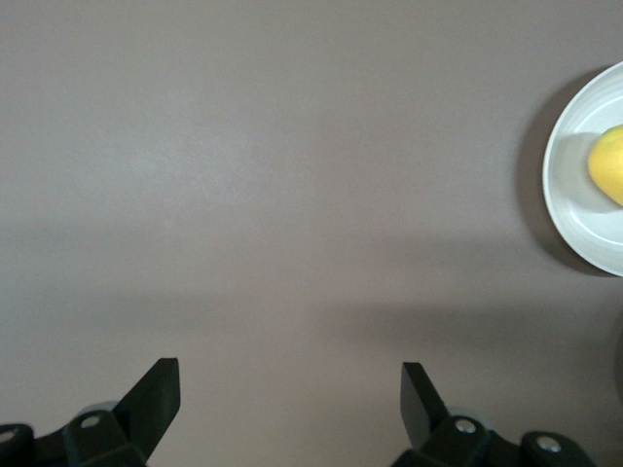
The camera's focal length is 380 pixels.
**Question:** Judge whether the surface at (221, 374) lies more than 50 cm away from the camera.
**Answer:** nope

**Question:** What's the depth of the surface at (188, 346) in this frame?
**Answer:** 38.9 cm

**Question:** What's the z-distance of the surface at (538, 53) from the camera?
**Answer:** 34.5 cm

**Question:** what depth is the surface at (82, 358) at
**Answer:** 39.6 cm

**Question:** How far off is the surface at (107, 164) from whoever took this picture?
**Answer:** 37.5 cm

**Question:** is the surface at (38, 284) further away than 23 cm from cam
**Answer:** yep

